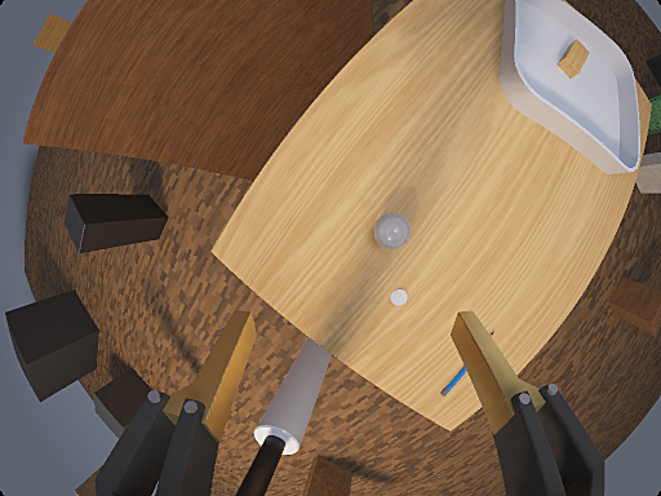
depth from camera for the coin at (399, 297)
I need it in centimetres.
~31.4 centimetres.

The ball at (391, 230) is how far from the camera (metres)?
~0.265 metres.

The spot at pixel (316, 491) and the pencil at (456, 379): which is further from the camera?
The spot at pixel (316, 491).

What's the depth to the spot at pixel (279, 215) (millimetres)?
~328 millimetres.

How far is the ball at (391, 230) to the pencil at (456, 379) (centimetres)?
~24.6 centimetres.

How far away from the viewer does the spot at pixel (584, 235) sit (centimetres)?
~25.2 centimetres.

